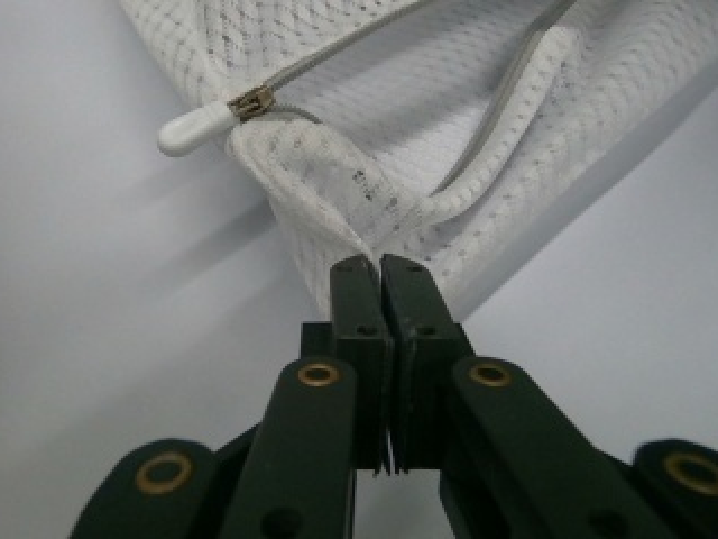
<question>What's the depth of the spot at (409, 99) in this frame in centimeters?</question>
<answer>16.9 cm</answer>
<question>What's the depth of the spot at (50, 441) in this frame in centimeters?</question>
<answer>11.2 cm</answer>
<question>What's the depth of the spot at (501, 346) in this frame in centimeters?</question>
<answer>13.0 cm</answer>
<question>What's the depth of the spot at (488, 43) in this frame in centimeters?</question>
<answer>17.8 cm</answer>
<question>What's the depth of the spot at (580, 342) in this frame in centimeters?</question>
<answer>13.1 cm</answer>
